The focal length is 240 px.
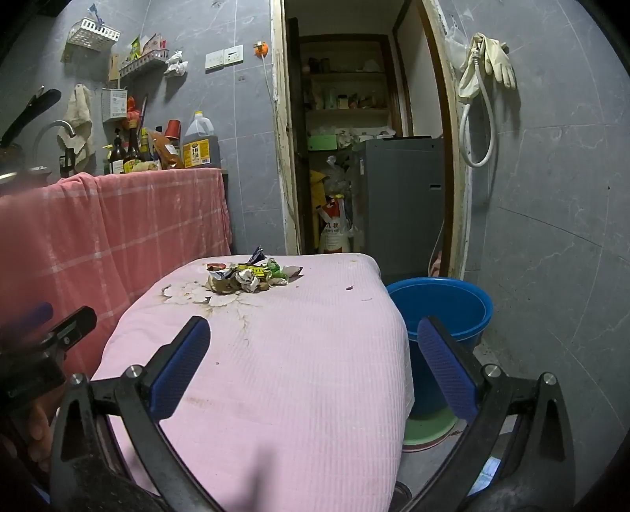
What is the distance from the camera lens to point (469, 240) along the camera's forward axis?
86.5 cm

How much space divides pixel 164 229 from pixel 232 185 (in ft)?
1.427

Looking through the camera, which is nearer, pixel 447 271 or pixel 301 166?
pixel 447 271

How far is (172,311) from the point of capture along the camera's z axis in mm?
326

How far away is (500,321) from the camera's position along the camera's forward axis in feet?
2.310

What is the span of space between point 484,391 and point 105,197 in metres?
0.516

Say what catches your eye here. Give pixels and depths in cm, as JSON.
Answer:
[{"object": "blue bucket", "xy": [445, 311], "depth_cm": 54.5}]

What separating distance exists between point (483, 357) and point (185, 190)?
1.225 m

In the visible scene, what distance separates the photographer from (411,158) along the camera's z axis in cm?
114.3

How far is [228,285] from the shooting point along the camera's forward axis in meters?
0.382

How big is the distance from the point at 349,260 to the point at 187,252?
0.432 metres

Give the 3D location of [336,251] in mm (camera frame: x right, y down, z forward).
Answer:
(205, 11, 1869)

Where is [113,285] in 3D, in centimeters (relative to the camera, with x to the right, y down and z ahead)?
(-35.8, 6.5, 32.7)

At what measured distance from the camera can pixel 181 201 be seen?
56.6 cm

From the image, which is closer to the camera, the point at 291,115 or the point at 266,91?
the point at 266,91

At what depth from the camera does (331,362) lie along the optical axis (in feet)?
0.757

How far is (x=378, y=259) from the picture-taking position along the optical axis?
52.29 inches

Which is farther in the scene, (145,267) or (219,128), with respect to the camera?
(219,128)
